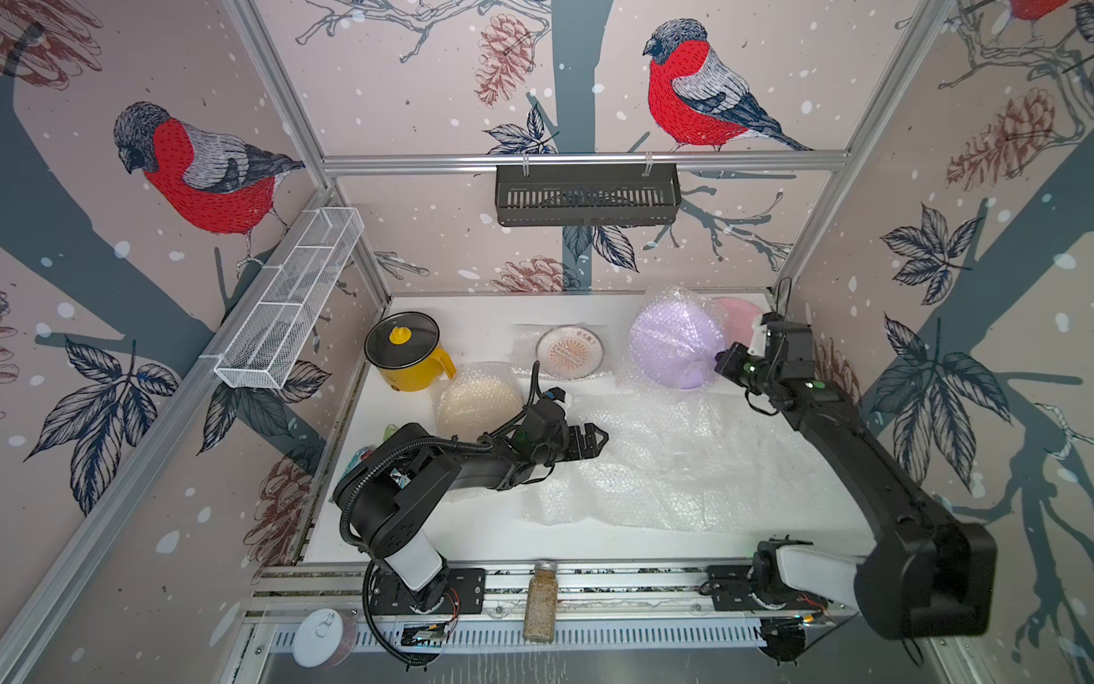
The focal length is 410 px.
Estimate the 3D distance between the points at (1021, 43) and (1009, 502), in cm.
65.3
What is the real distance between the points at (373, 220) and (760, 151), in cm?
96.3
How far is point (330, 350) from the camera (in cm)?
101.3
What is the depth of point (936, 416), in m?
0.724
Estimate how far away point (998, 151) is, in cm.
60.0
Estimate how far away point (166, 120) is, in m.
0.606
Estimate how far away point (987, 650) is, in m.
0.692
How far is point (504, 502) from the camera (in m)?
0.841
